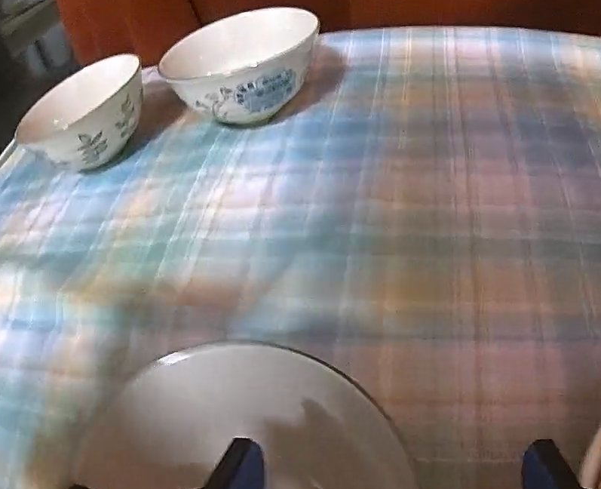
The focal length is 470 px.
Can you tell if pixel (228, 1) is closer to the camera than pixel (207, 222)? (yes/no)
no

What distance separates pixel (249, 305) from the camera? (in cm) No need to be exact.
25

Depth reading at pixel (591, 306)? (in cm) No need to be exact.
20

